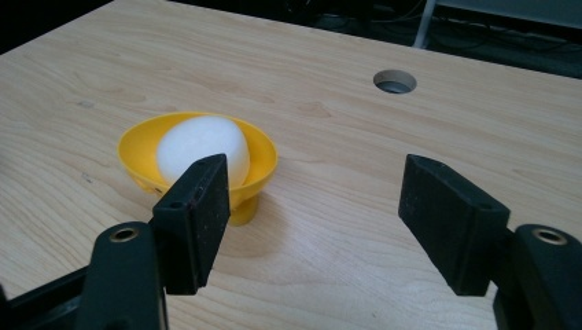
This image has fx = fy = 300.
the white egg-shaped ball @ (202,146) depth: 20.6 centimetres
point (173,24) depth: 48.2 centimetres
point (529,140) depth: 28.2 centimetres
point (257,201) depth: 24.8 centimetres
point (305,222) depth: 23.8 centimetres
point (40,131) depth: 33.1 centimetres
